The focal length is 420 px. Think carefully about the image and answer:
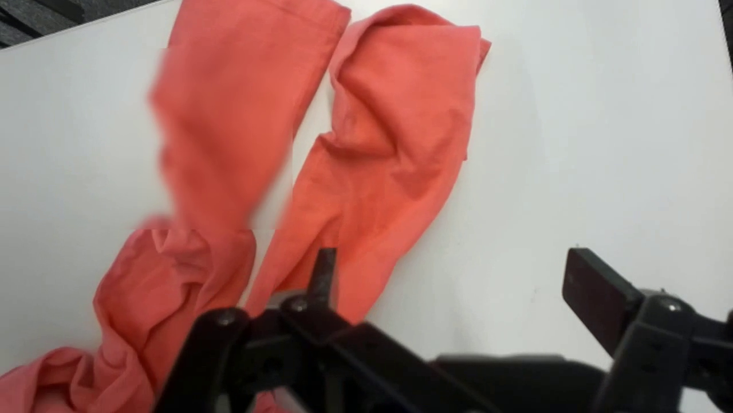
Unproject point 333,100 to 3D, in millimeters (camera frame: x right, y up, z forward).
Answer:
(-24, 74, 291)

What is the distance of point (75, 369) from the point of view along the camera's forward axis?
30.2 cm

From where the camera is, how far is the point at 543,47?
0.290 m

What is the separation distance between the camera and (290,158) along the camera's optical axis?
0.979 ft

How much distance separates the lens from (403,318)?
310 mm

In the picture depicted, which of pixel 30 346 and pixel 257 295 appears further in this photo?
pixel 30 346

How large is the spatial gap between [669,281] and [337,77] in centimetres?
27.9

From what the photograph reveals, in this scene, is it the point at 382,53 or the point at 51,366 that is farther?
the point at 51,366

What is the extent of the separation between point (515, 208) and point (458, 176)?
47 millimetres

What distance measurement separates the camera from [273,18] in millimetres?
288

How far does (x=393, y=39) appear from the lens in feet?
0.906

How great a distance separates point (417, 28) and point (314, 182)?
0.405 ft

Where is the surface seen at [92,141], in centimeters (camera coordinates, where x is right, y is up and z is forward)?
(-19.4, 4.7, 29.6)

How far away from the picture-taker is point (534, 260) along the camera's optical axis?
30.5 cm

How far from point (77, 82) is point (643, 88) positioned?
0.393 m

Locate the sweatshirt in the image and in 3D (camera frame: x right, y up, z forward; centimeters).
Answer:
(401, 120), at (2.1, 5.6, 27.0)

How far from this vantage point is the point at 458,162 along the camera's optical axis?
0.273 meters
